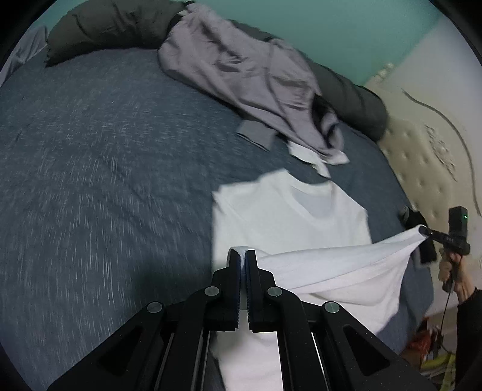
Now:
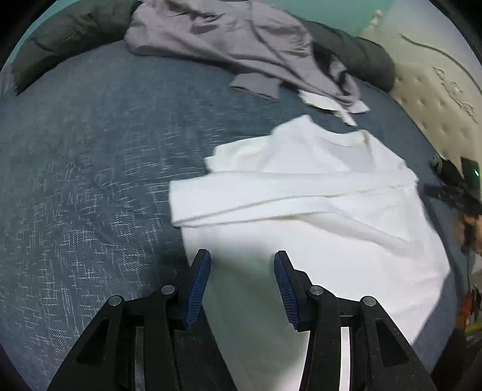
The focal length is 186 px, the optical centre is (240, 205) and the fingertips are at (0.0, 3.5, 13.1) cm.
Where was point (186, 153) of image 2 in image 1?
[201, 186]
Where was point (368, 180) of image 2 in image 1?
[325, 227]
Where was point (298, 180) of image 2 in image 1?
[268, 218]
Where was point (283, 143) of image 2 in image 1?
[265, 189]
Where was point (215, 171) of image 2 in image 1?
[219, 204]
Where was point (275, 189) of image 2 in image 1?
[254, 225]
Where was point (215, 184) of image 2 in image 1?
[218, 215]
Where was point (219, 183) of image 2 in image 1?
[220, 214]
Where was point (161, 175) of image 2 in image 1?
[184, 199]
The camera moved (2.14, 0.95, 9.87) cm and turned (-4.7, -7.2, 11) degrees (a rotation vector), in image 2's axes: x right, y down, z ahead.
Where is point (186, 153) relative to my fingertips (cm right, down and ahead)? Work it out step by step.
Same point in image 1: (201, 186)
Lens distortion: too large to triangulate
Depth by eye ≈ 16.9 cm
Right of the camera ≈ -5.3 cm
Down from the camera ≈ -5.0 cm
From the fingertips = (right, down, depth) − fingertips = (-5.3, -5.0, 16.9) − (0.0, 3.5, 13.1) = (-5.3, -8.5, 3.8) cm
Between the fingers? no
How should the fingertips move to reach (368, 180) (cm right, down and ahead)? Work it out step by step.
Same point in image 1: (325, 227)
Lens distortion: too large to triangulate
Depth by eye ≈ 21.0 cm
Right of the camera ≈ 17.5 cm
Down from the camera ≈ -3.3 cm
From the fingertips = (right, down, depth) − fingertips = (17.5, -3.3, 21.0) − (0.0, 3.5, 13.1) = (17.5, -6.8, 7.9) cm
Between the fingers? no
